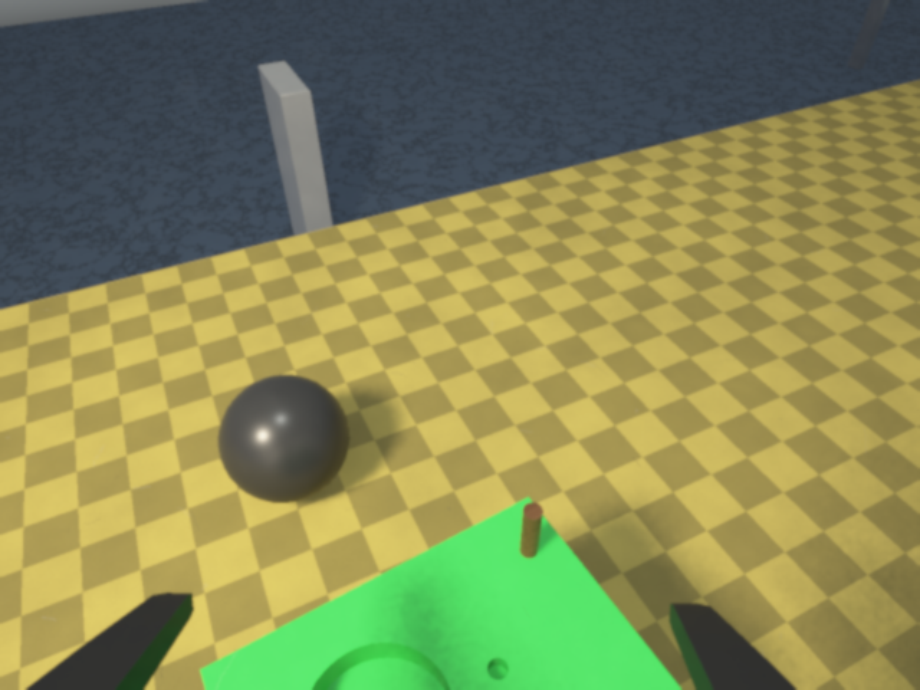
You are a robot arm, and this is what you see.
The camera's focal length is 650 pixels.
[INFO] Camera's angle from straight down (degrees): 48
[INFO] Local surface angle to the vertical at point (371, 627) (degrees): 90
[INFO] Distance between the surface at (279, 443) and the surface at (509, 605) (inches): 5
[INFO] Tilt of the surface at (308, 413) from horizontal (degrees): 36
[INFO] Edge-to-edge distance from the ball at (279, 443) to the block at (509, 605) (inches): 3
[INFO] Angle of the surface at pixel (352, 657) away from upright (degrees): 2
